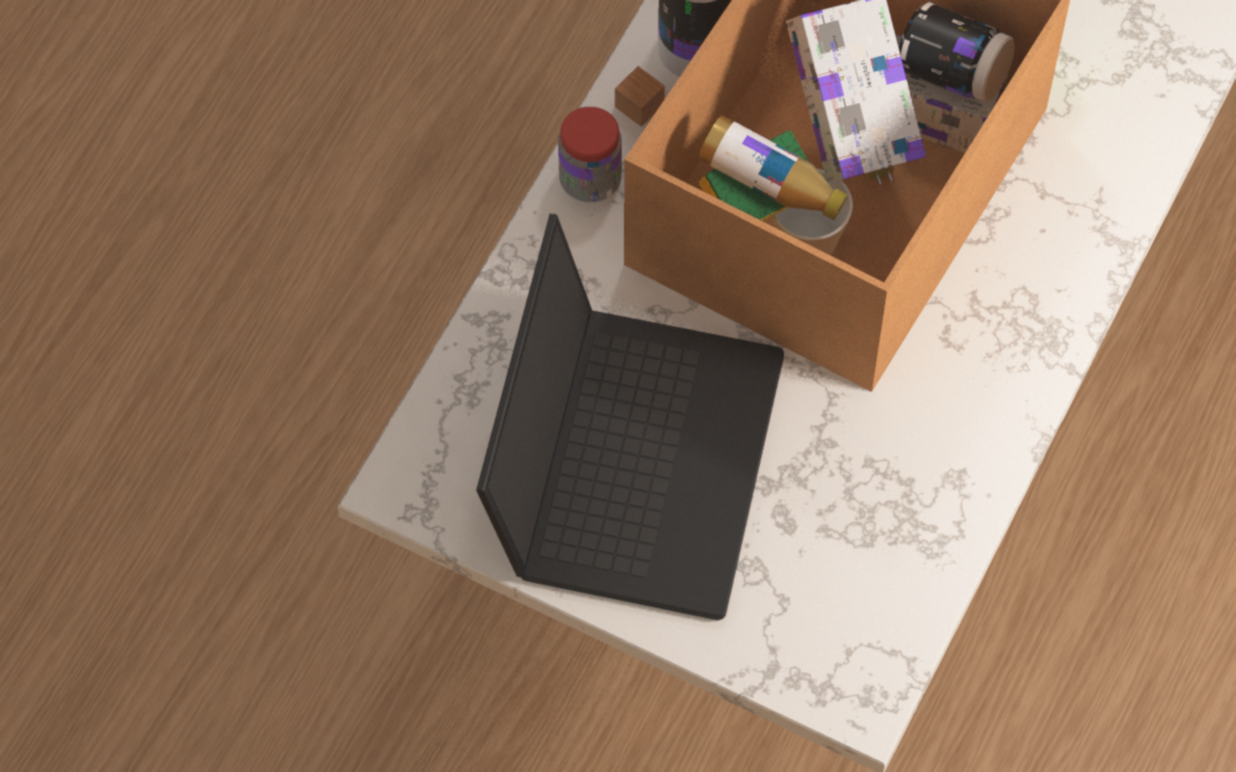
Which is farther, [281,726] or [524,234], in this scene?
[281,726]

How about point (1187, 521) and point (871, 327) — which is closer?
point (871, 327)

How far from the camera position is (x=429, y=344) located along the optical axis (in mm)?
4282

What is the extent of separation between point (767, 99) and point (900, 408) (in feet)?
1.303

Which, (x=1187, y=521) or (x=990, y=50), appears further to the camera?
(x=1187, y=521)

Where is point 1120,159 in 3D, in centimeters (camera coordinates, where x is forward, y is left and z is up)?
(368.4, -54.3, 24.5)

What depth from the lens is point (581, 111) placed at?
3.596 meters

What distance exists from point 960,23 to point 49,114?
140.0 cm

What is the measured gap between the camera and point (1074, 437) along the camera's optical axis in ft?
13.860

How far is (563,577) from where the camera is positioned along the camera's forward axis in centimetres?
344.7

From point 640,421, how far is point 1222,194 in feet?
3.858

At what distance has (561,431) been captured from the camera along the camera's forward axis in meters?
3.521

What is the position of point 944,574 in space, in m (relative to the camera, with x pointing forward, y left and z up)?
(3.462, -0.332, -0.192)

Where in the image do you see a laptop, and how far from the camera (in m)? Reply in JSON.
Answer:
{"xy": [625, 448], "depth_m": 3.512}

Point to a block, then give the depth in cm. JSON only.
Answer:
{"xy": [639, 96], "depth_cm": 367.5}

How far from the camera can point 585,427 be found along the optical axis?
3523 mm

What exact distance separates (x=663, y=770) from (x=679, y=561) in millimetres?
634

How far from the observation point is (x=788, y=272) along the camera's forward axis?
343.9 cm

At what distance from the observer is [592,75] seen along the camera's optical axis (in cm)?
446.2
